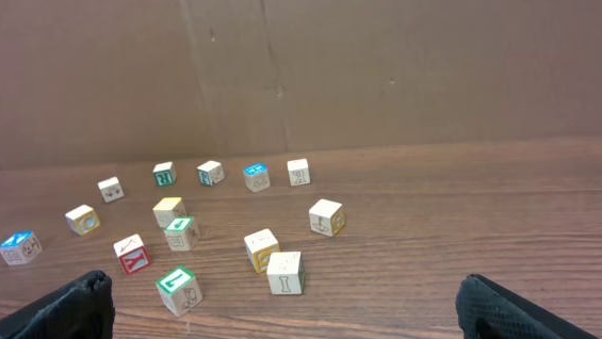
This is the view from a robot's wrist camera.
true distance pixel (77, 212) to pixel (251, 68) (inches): 14.1
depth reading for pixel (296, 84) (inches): 23.7
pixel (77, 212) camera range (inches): 19.5
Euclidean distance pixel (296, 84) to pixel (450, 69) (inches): 9.8
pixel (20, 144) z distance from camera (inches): 31.9
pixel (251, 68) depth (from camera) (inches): 23.8
